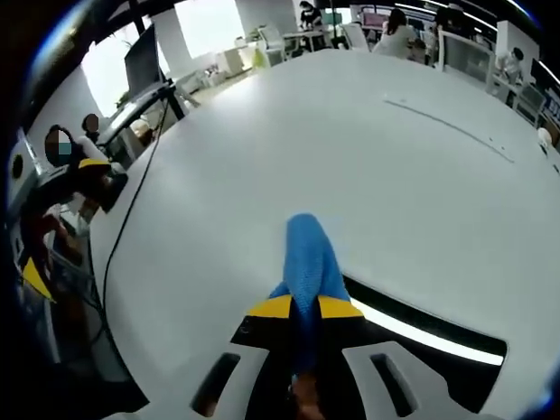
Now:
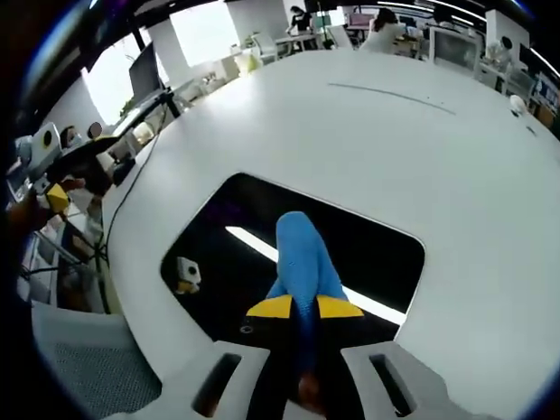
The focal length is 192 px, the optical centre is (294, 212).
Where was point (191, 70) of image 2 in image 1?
[193, 61]
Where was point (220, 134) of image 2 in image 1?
[256, 163]
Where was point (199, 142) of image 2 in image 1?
[221, 171]
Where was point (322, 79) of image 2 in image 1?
[374, 91]
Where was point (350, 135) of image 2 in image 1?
[453, 207]
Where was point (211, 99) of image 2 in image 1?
[225, 99]
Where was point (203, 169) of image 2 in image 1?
[243, 236]
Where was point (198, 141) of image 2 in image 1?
[219, 169]
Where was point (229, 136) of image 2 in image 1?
[275, 173]
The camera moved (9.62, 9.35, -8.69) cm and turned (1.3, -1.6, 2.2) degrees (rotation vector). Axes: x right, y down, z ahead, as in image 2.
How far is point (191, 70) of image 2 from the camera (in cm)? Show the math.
Same point in image 1: (193, 61)
Lens distortion: too large to triangulate
Depth by eye ~ 316.0 cm
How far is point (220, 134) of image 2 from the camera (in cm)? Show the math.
Same point in image 1: (256, 163)
Lens distortion: too large to triangulate
Depth by eye ~ 32.1 cm
